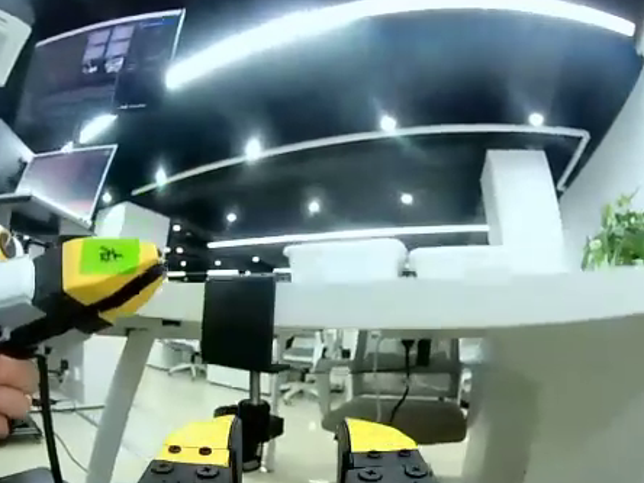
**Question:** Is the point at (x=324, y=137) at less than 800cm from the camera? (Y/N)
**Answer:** Y.

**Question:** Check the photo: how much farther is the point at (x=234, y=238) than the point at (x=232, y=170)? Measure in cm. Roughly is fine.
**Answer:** 193

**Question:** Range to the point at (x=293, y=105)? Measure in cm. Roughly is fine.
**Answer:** 299

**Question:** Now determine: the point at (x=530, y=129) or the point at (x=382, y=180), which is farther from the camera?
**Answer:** point at (x=382, y=180)

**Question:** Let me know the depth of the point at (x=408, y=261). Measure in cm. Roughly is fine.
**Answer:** 104

